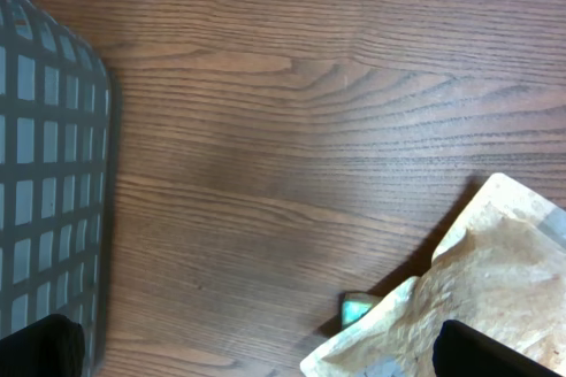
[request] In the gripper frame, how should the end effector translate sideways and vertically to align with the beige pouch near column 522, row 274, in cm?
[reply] 17.2 centimeters right, 7.1 centimeters down
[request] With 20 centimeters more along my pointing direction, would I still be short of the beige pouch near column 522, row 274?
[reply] No
